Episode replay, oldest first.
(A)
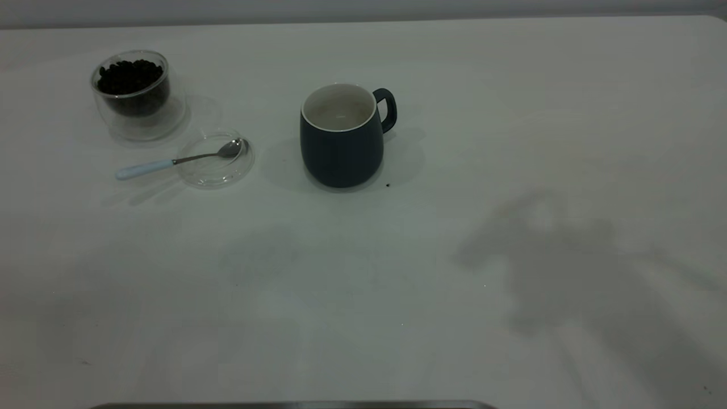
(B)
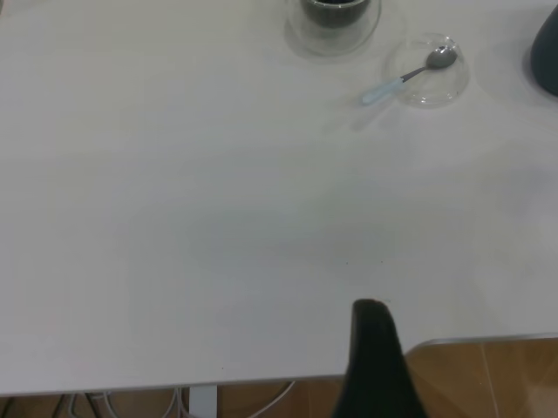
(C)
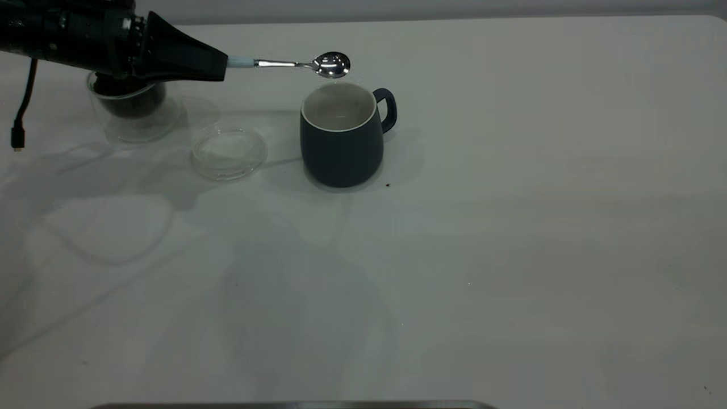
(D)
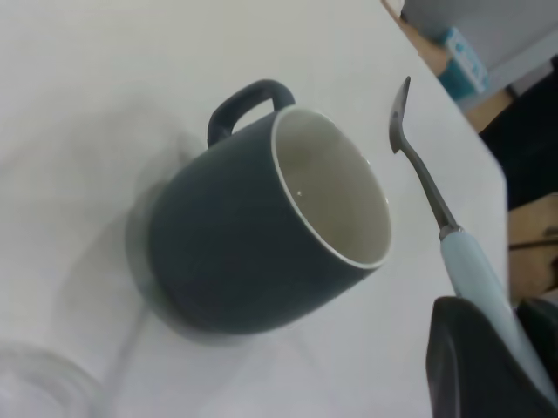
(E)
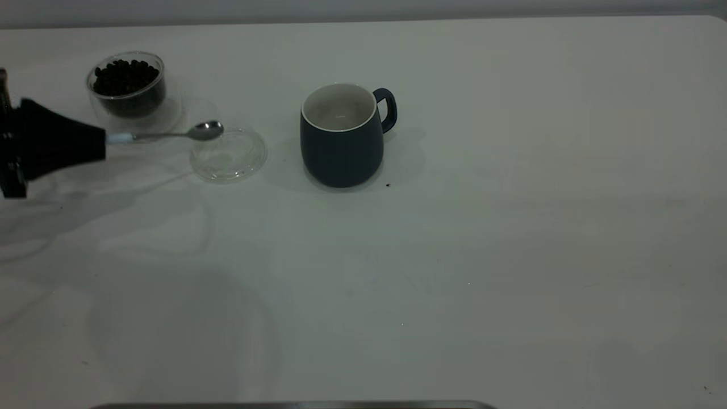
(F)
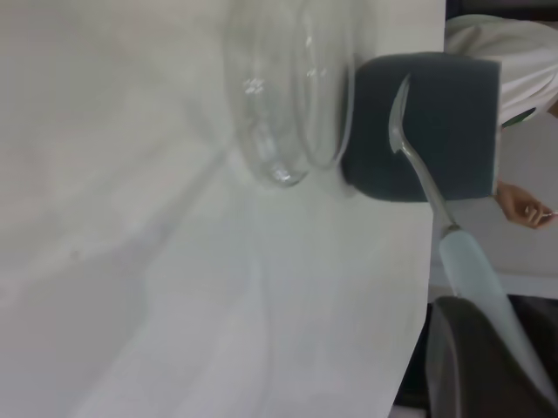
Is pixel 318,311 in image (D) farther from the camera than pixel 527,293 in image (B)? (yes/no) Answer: No
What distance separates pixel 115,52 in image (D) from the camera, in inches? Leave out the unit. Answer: 12.1
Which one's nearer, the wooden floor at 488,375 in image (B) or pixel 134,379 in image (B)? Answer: pixel 134,379 in image (B)
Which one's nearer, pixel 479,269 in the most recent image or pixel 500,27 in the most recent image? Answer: pixel 479,269 in the most recent image
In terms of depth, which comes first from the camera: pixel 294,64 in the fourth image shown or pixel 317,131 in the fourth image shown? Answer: pixel 317,131 in the fourth image shown
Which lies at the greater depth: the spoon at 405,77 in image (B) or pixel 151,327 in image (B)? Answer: spoon at 405,77 in image (B)
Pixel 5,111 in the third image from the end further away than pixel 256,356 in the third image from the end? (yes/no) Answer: No
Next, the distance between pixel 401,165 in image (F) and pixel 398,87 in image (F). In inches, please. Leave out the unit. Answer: 1.8
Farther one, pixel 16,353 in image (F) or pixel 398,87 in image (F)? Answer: pixel 398,87 in image (F)
